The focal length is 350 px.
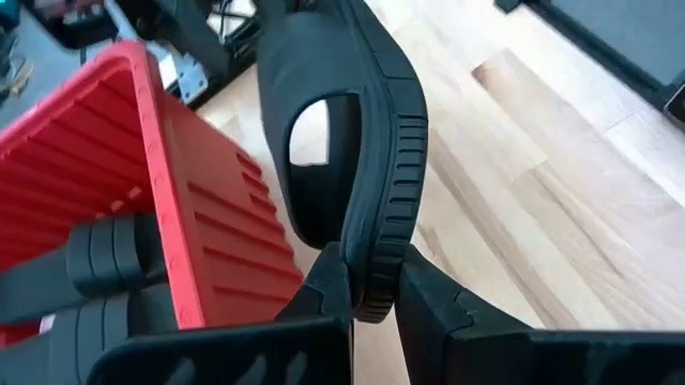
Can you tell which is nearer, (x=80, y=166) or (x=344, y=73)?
(x=344, y=73)

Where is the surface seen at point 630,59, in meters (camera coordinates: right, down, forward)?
(0.270, -0.130, 0.324)

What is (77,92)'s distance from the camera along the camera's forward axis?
32.9 centimetres

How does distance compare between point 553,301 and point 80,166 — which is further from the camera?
point 80,166

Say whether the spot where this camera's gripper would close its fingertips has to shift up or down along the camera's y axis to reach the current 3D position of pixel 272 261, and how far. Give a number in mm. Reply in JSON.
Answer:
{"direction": "down", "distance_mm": 46}

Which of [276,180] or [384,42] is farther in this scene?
[276,180]

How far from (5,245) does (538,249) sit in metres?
0.612

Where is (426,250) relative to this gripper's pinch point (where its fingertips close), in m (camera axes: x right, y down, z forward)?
(0.071, 0.036, 0.237)

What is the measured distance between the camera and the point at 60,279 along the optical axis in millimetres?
387

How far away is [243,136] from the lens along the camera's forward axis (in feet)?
1.672

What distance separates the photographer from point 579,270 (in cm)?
28.8

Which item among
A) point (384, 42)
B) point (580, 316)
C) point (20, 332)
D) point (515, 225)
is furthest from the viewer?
point (20, 332)

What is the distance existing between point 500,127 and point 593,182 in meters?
0.100

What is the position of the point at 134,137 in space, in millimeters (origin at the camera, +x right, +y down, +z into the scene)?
(-239, -66, 388)

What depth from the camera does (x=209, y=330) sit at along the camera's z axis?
3.6cm

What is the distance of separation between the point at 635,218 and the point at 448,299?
306 mm

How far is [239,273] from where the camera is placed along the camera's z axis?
0.884 feet

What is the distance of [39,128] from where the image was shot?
1.105 ft

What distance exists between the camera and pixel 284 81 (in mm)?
133

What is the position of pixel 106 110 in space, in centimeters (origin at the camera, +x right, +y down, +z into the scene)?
(-24.4, -8.7, 35.0)

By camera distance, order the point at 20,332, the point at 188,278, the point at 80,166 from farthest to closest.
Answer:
1. the point at 20,332
2. the point at 80,166
3. the point at 188,278

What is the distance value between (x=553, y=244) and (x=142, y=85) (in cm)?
37.5

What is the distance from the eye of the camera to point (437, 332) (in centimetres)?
6.3

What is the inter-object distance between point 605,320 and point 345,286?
0.963ft

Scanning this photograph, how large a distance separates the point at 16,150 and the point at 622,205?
57.0 cm

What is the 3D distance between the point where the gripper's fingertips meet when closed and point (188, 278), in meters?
0.134

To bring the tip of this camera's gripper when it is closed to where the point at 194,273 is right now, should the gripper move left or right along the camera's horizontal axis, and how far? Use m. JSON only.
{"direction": "left", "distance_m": 0.097}
